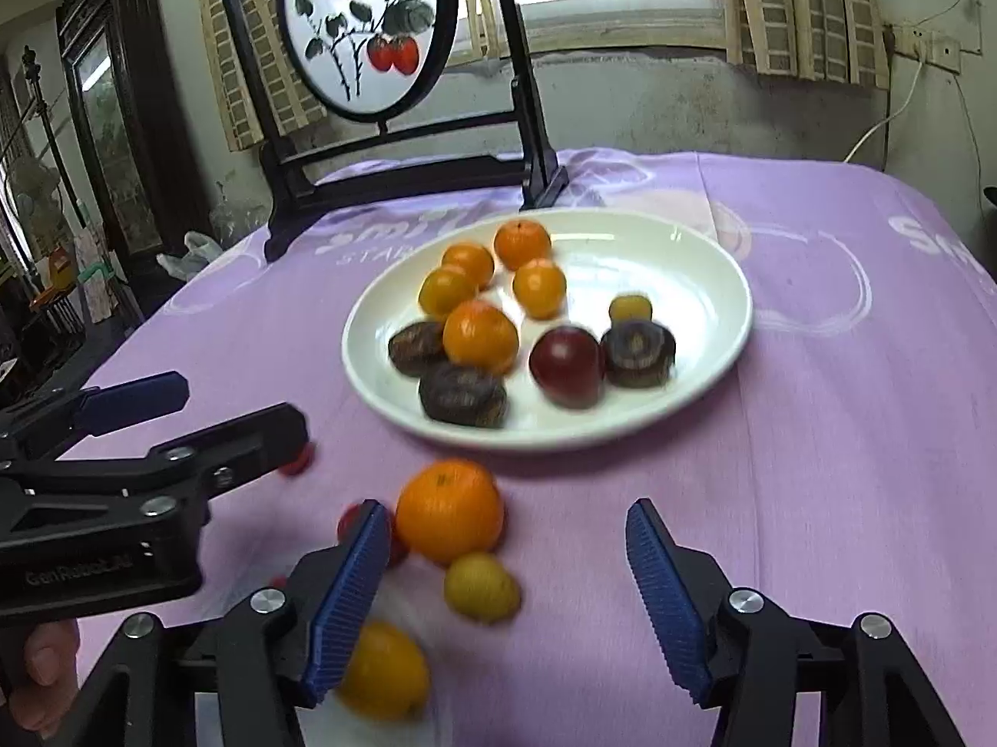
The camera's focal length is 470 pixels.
**Question:** Identify which is larger in the physical world, the dark purple-brown fruit at (564,361) or the small yellow fruit at (478,587).
**Answer:** the dark purple-brown fruit

**Question:** Can you tell whether the white plate at (611,254) is farther from the camera or closer to it than the wrinkled dark brown fruit at (466,396)?
**Answer:** farther

**Question:** Seen from the camera, does the dark purple-brown fruit at (564,361) have to move closer or farther to get over to the white plate at (611,254)?
**Answer:** farther

